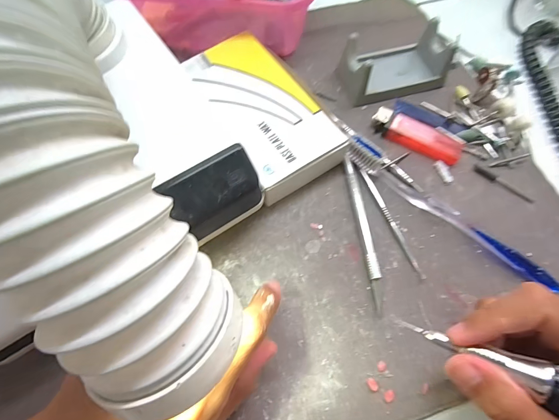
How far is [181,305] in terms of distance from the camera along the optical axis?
10.4 centimetres

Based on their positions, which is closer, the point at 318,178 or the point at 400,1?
the point at 318,178

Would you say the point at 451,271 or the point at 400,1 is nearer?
the point at 451,271

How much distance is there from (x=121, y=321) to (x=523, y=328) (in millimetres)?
171

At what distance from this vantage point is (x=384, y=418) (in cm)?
19.4

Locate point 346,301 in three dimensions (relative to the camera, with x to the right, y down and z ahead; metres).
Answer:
(0.048, 0.066, 0.223)

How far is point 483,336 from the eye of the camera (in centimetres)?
15.5

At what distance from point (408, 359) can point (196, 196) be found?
0.577 feet

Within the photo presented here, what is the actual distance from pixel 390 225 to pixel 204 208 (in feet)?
0.476

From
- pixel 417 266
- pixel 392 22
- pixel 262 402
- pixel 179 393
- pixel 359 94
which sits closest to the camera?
pixel 179 393

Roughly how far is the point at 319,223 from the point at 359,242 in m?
0.034

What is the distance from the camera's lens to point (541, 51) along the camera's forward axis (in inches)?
12.54

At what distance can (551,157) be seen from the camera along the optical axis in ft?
0.933

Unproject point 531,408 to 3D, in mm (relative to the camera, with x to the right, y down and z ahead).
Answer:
(114, 90, 141)

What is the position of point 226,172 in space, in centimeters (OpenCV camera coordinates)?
(-3.3, -2.4, 19.6)

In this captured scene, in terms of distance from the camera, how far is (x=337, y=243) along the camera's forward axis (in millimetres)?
241

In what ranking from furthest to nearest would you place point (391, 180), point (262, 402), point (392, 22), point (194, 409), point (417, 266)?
point (392, 22) → point (391, 180) → point (417, 266) → point (262, 402) → point (194, 409)

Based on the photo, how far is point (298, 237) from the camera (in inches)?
9.61

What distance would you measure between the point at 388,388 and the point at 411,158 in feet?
0.601

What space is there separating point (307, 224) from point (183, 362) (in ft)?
0.523

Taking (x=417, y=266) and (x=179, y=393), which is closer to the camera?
(x=179, y=393)

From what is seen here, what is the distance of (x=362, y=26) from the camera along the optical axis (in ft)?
1.146

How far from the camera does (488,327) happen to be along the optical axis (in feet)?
0.502
